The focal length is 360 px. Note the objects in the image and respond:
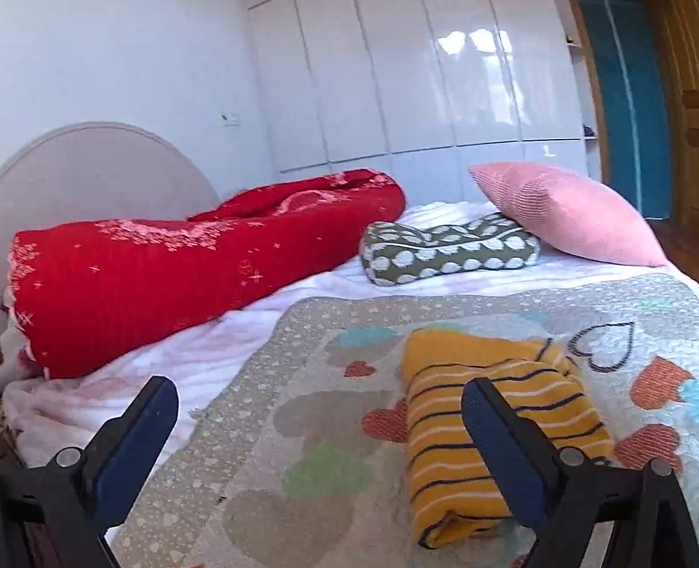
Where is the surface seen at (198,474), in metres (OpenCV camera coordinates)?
(-0.165, 0.217, 0.339)

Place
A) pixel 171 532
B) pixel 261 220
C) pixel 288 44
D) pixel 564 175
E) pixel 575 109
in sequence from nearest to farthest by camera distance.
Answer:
1. pixel 171 532
2. pixel 564 175
3. pixel 261 220
4. pixel 575 109
5. pixel 288 44

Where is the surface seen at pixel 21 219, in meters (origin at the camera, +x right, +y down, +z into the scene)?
(-1.192, -0.234, 0.893)

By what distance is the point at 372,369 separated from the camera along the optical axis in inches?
20.16

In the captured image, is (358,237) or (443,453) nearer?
(443,453)

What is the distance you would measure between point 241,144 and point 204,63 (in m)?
0.604

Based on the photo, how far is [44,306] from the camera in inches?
19.33

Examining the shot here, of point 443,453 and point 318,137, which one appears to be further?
point 318,137

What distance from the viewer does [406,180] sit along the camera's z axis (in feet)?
7.354

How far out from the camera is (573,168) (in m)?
1.835

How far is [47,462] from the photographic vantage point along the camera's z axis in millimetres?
312

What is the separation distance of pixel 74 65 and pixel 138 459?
181.2cm

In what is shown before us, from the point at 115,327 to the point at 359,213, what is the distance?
2.405 feet

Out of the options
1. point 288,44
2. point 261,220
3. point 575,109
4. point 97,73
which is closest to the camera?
point 261,220

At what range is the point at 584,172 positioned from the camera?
181.6cm

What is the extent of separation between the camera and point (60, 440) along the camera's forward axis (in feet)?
1.165

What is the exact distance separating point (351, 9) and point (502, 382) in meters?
2.399

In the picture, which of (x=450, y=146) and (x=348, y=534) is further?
(x=450, y=146)

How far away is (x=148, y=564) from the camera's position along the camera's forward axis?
0.222 meters

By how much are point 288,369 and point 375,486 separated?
25.4 cm

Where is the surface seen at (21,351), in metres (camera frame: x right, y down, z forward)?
(-0.669, 0.145, 0.502)

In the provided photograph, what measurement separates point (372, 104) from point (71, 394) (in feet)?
7.194

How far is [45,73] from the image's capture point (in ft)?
2.987
